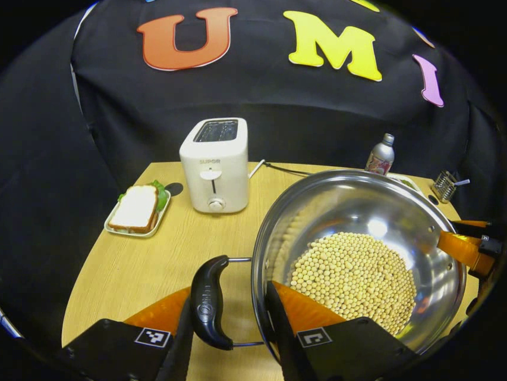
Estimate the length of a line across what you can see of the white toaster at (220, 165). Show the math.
Real size ≈ 11.0 cm
Opposite edges: (182, 168), (247, 164)
Size in pixels = √((247 − 182)² + (168 − 164)²) = 65 px
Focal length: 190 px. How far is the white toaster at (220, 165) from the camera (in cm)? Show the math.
Depth = focal length × real size ÷ size in pixels = 190 × 11.0 ÷ 65 = 32.2 cm
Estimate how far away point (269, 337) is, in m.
0.09
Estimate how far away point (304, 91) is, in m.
0.46
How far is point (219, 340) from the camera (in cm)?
8.9
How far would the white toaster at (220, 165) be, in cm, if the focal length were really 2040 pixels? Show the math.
Depth = focal length × real size ÷ size in pixels = 2040 × 11.0 ÷ 65 = 345.2 cm
